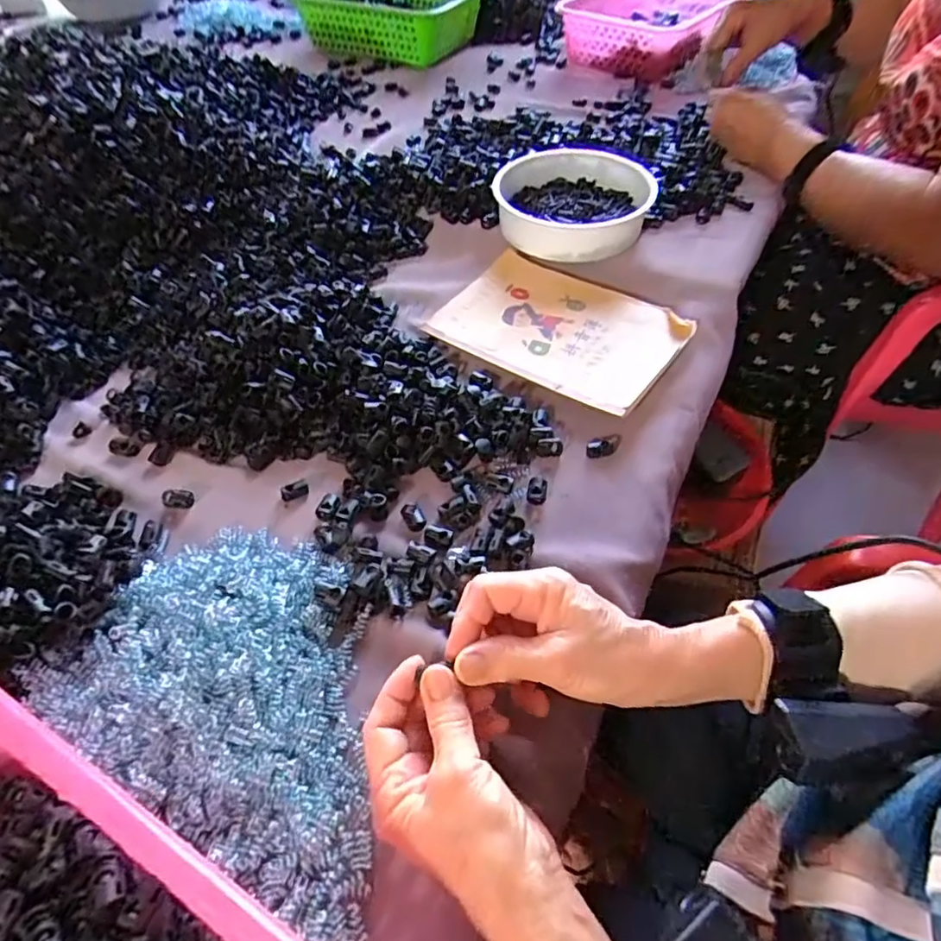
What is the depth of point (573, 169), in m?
0.586
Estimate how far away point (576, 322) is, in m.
0.520
